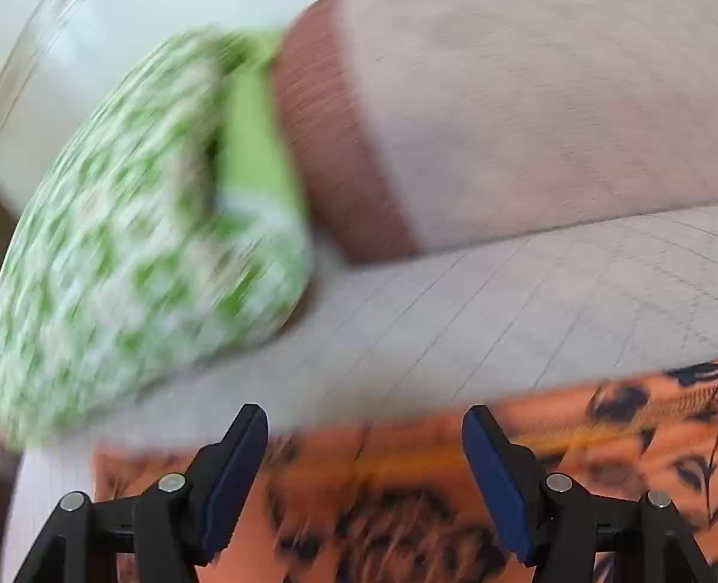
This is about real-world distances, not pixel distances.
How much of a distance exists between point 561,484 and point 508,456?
0.02 meters

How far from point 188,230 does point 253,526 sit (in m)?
0.19

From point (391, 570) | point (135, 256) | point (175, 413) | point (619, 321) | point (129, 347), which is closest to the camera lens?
point (391, 570)

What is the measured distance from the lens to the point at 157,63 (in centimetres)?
29.8

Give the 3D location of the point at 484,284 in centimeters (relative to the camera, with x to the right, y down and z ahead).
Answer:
(9.0, -0.6, 25.4)

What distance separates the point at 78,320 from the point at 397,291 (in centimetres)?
26.6

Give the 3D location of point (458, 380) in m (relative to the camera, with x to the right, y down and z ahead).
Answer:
(0.059, 0.053, 0.209)

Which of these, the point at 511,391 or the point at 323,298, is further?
the point at 323,298

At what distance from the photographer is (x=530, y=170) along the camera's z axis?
0.802 feet

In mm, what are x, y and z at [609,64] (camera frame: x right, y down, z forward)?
(181, -169, 183)

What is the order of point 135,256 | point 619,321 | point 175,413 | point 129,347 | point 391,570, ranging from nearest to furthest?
1. point 391,570
2. point 619,321
3. point 135,256
4. point 129,347
5. point 175,413

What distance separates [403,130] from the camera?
0.26 metres

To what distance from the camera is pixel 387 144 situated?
0.26 meters

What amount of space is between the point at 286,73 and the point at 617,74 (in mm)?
280

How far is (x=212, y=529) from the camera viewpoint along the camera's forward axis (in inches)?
2.51

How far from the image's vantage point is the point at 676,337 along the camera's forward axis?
6.21 inches

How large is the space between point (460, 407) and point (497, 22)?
0.27 metres

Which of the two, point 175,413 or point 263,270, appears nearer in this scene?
point 263,270

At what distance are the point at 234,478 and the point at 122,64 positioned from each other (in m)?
0.73

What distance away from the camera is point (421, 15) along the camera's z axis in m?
0.22

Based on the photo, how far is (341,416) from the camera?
22.5 cm

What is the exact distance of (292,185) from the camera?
299 millimetres
